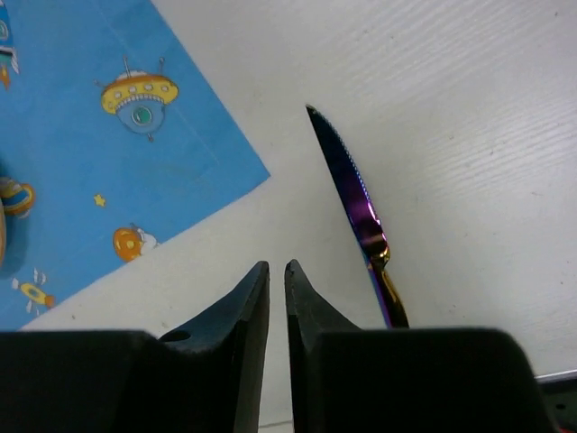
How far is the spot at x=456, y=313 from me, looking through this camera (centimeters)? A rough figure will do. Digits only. 27
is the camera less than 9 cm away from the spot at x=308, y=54 no
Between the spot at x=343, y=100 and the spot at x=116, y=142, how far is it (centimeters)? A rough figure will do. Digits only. 16
